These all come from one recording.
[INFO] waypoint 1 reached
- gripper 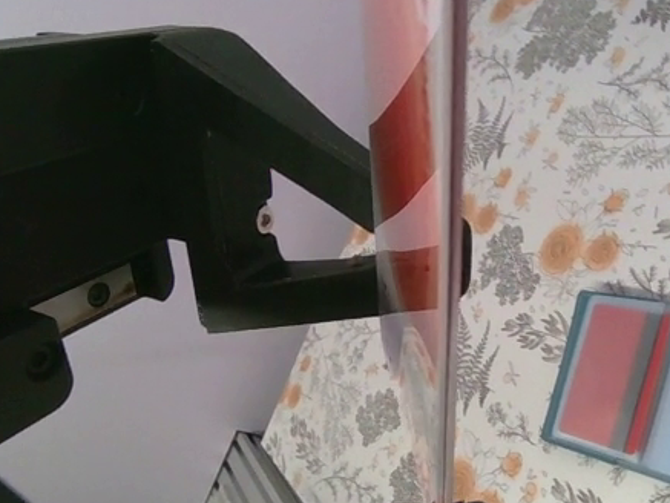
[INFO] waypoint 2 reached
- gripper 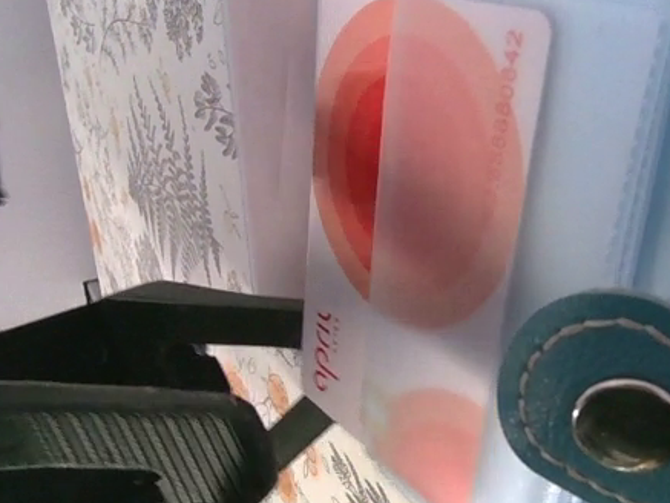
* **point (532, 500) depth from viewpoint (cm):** 9
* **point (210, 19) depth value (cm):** 22
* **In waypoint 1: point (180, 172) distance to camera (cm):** 15
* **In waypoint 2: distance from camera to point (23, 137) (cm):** 60
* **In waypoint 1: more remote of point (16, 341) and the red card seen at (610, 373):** red card seen at (610, 373)
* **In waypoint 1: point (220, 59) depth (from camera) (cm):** 14
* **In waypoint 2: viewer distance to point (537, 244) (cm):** 8
